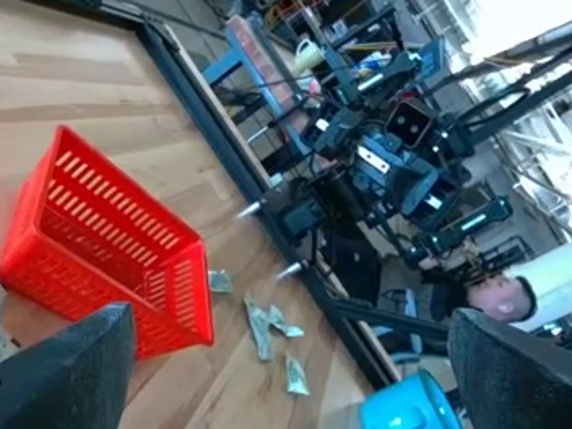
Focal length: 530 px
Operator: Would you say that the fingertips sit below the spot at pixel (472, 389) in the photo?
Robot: No.
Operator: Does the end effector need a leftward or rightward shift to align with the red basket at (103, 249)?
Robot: Should be left.
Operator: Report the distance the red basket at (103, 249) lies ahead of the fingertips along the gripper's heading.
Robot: That'd be 293 millimeters.
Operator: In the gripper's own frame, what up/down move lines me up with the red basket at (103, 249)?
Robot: The gripper should go 91 millimeters down.
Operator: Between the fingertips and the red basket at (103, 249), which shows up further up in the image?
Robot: In the image, the red basket at (103, 249) appears further up.
